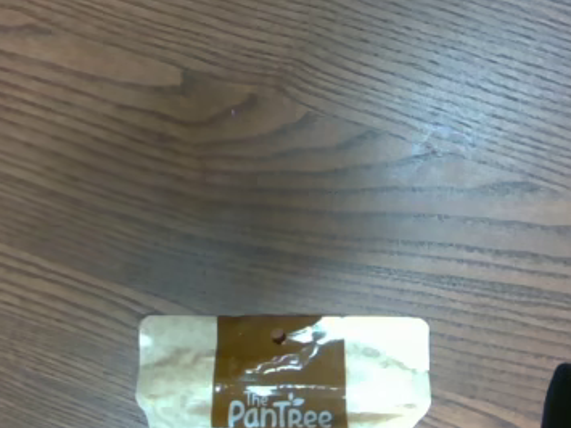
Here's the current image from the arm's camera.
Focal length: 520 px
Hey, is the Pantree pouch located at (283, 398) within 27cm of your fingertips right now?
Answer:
Yes.
